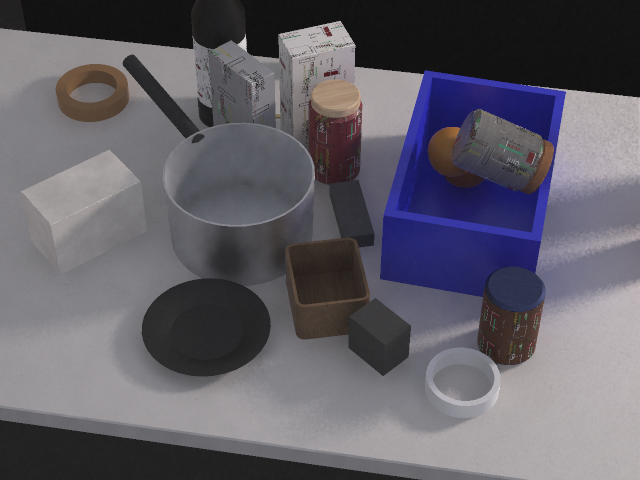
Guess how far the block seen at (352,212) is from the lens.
Depth: 6.1ft.
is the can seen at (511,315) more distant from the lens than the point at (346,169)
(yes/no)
no
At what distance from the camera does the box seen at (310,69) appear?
I'd estimate 6.1ft.
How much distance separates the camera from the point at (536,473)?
The point at (536,473) sits about 5.2ft away.
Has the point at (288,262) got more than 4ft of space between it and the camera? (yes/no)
yes
